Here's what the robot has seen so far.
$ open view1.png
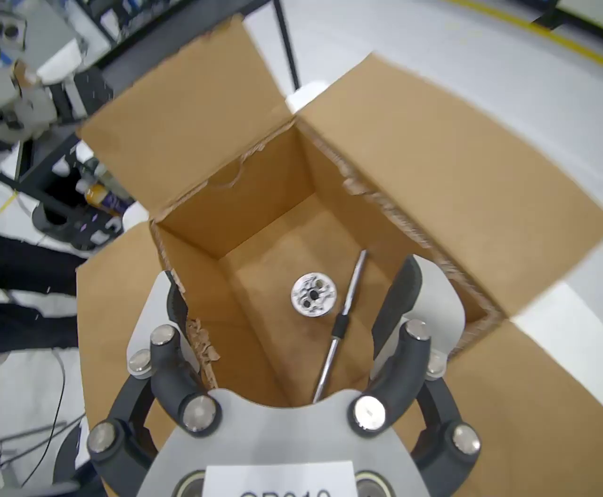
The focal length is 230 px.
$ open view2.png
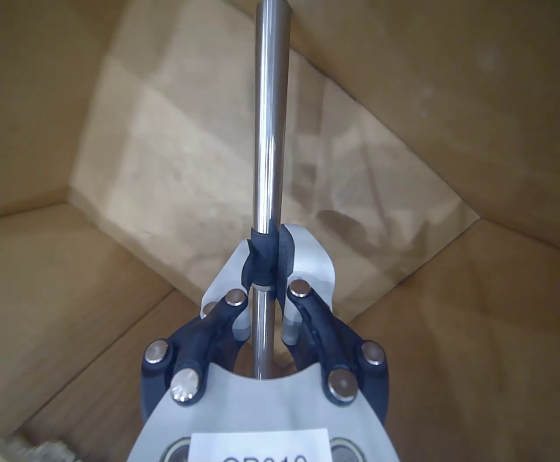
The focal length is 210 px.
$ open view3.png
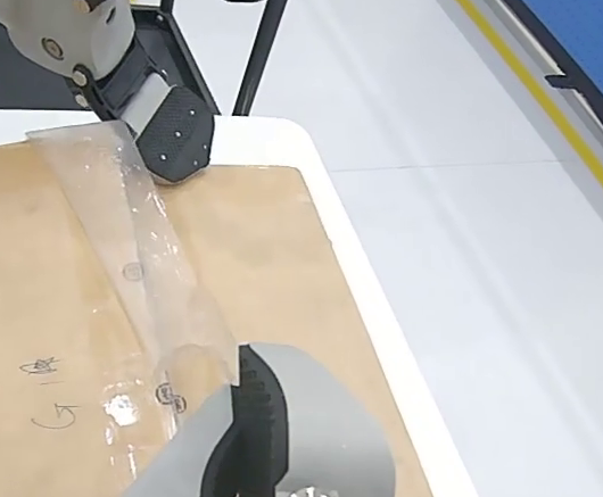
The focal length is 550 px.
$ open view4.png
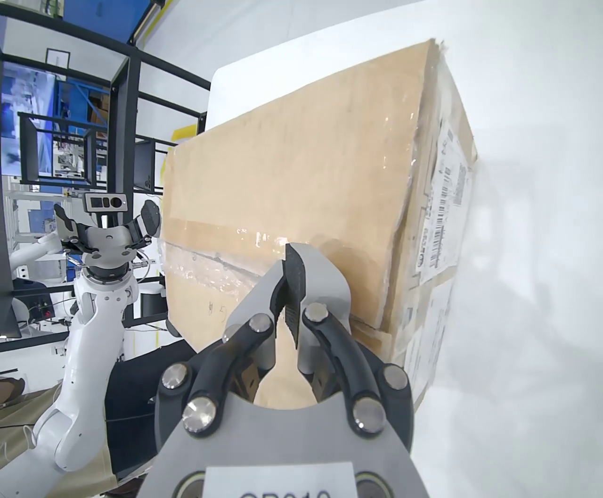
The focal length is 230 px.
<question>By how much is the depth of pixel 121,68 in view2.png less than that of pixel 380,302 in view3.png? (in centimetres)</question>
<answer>40.7</answer>
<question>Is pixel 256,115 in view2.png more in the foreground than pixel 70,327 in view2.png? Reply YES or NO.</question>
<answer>YES</answer>
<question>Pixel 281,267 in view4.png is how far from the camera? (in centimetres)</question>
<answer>11.2</answer>
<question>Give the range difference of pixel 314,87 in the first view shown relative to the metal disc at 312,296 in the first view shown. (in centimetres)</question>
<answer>26.4</answer>
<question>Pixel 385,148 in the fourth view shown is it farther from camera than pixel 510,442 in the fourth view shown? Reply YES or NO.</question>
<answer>NO</answer>
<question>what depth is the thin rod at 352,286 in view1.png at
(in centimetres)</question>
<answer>32.8</answer>
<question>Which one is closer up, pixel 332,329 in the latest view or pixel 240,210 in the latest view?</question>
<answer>pixel 332,329 in the latest view</answer>
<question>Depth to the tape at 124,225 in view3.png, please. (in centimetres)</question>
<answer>28.1</answer>
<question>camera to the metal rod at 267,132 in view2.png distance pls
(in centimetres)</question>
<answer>9.4</answer>
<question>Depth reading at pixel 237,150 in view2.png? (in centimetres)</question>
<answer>15.5</answer>
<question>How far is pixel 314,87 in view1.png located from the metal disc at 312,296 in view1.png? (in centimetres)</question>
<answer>53.3</answer>
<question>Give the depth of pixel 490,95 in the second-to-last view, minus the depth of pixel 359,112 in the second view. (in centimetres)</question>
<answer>204.4</answer>
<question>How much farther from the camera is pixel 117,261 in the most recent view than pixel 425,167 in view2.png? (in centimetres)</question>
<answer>22.5</answer>
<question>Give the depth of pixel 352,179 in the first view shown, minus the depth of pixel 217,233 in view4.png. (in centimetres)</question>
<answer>4.8</answer>
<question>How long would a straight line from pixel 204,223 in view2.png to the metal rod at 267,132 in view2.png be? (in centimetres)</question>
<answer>11.1</answer>
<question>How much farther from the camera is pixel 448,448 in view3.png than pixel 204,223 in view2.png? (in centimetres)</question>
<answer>28.9</answer>
